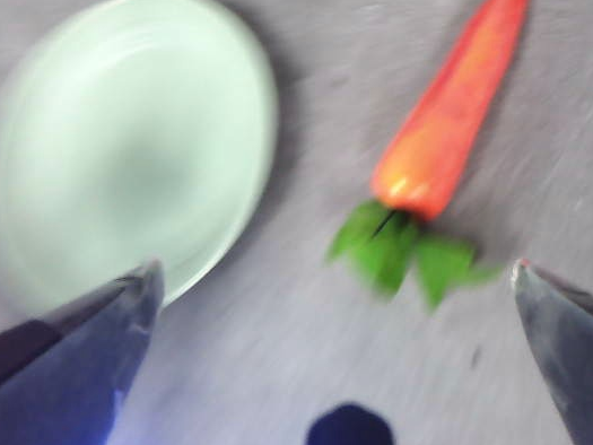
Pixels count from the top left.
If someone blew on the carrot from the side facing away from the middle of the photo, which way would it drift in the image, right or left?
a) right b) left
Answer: b)
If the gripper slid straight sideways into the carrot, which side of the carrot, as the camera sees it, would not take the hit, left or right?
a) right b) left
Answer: a)
